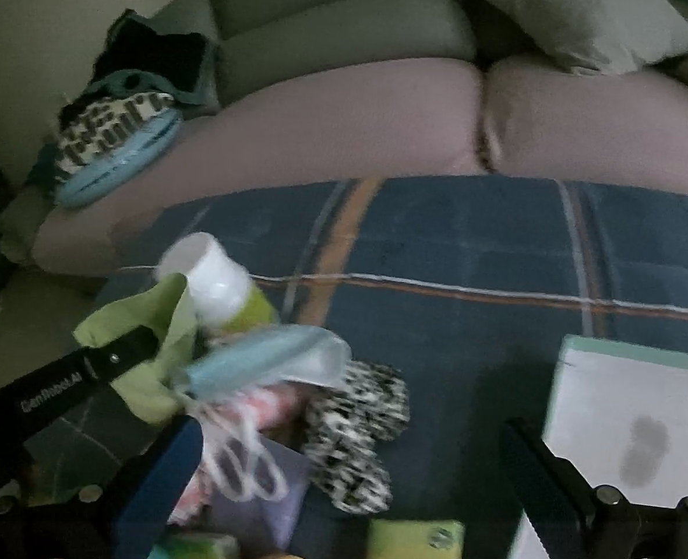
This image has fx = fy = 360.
> Give me the range from the camera to the surface at (523, 294). In cm, please. Number only.
23.1
> Along the viewing direction, how far away is the surface at (557, 183) (cm)? Number only.
29.7
> What's the camera depth reading for the surface at (508, 234) (cm)? Number only.
27.2
> Can you tell how far the surface at (458, 164) is from the camera (cm)? Number only.
40.9
> Which would the camera see as farther away: the surface at (548, 231) or the surface at (436, 411)?
surface at (548, 231)
> Camera-to-white bottle at (215, 281) range (cm)? Number only.
22.7
> For this image, determine the depth of the surface at (599, 280). In cm, please. Number only.
21.5
